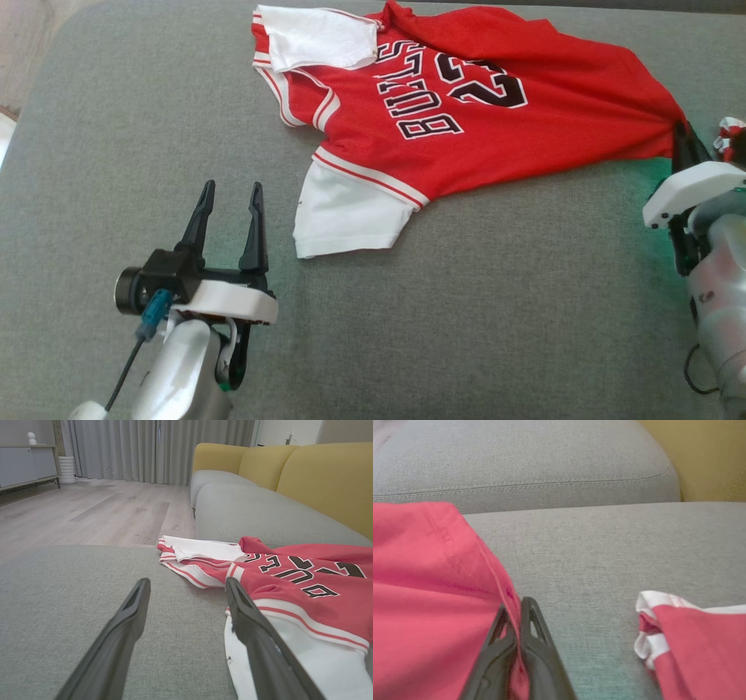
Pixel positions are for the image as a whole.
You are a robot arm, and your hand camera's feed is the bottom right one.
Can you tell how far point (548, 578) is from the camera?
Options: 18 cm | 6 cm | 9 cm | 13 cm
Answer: 18 cm
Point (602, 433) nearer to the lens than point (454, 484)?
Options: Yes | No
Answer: No
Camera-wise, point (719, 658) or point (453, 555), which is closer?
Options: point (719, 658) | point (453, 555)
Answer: point (719, 658)
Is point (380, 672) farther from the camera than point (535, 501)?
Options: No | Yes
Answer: No
